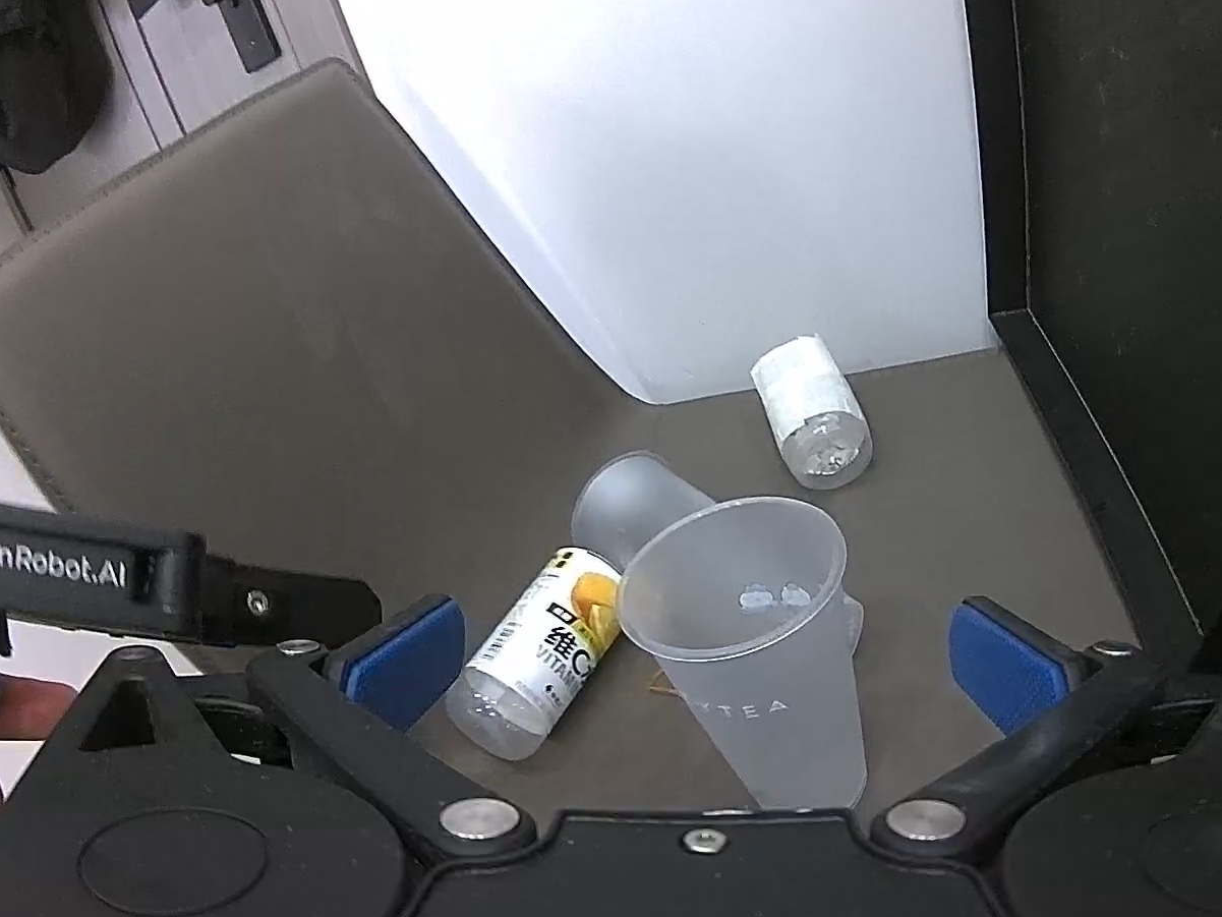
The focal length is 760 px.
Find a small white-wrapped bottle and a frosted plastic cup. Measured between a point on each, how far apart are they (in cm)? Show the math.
Small white-wrapped bottle: at (815, 419), depth ≈ 48.4 cm
Frosted plastic cup: at (634, 498), depth ≈ 46.5 cm
Gap in the image plane ≈ 12.5 cm
Depth gap = 48.4 - 46.5 = 1.9 cm
Total distance = sqrt(gap in the image plane^2 + depth gap^2) = sqrt(12.5^2 + 1.9^2) = 12.6 cm
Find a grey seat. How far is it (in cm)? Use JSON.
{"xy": [273, 346], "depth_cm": 41.2}
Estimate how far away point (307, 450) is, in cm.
41.9
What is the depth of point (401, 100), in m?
0.510
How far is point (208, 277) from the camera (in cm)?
37.8
